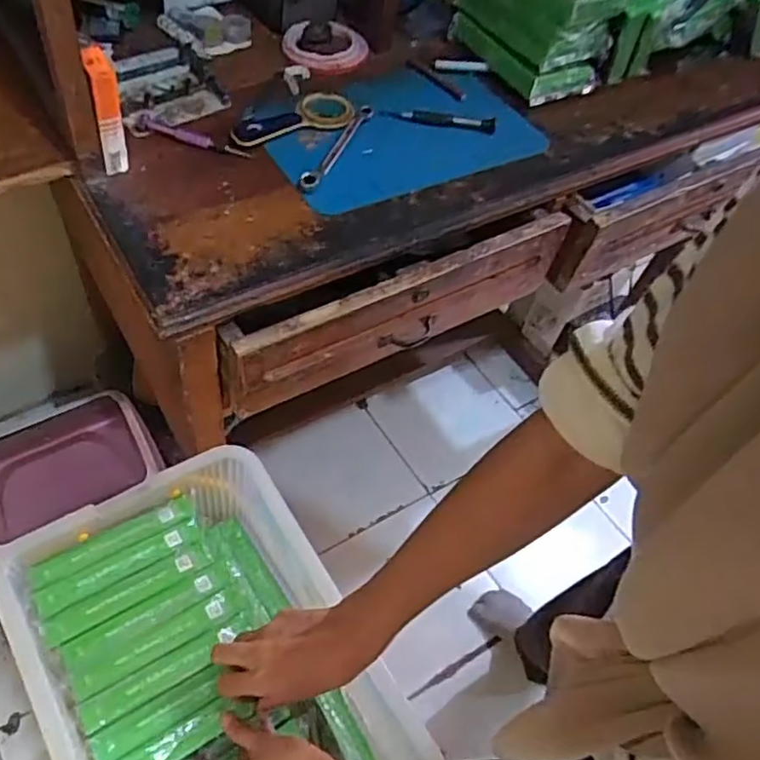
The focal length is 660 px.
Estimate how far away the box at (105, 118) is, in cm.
63.0
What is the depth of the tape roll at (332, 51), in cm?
82.0
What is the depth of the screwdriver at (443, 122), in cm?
74.5
